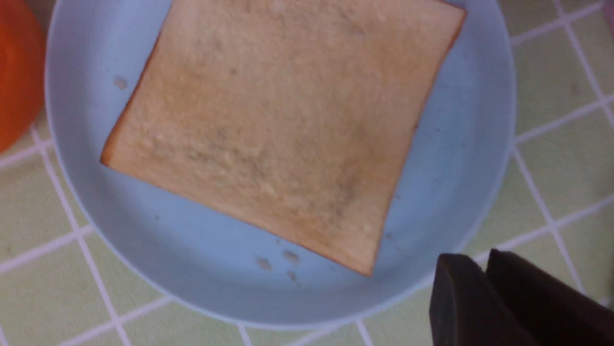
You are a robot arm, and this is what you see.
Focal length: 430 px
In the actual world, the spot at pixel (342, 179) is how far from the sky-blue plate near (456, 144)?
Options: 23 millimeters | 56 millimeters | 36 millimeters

56 millimeters

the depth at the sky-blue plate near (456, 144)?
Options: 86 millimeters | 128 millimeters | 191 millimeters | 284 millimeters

191 millimeters

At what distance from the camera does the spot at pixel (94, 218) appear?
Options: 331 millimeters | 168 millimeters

168 millimeters

